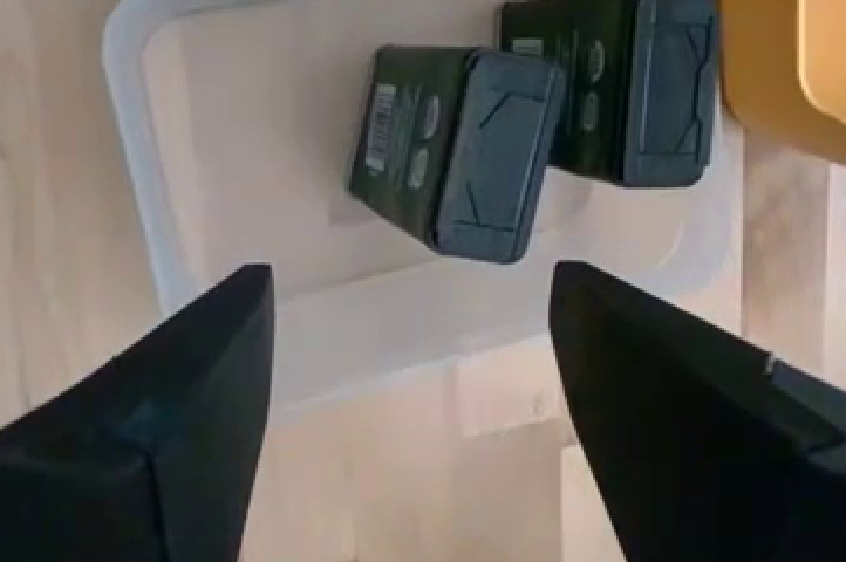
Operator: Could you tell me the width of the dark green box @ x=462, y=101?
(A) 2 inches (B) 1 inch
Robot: A
